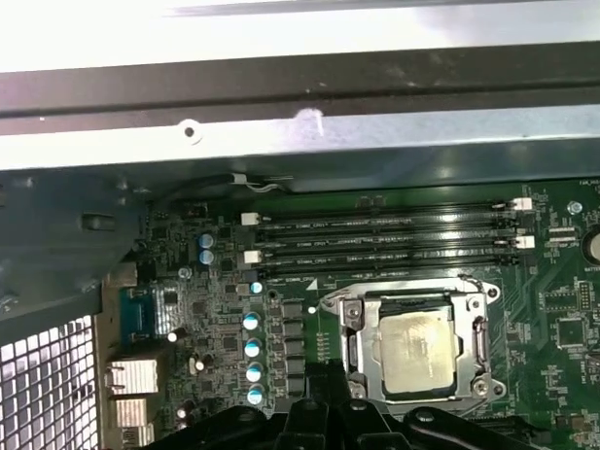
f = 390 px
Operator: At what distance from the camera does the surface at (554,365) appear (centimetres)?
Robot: 22cm.
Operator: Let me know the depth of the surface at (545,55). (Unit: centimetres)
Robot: 7cm or so.
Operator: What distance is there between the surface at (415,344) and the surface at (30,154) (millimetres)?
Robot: 196mm
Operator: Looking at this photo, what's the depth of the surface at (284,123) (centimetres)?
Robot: I'd estimate 7cm.
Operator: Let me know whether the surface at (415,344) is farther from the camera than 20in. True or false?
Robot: false
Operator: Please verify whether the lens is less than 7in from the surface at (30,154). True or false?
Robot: true
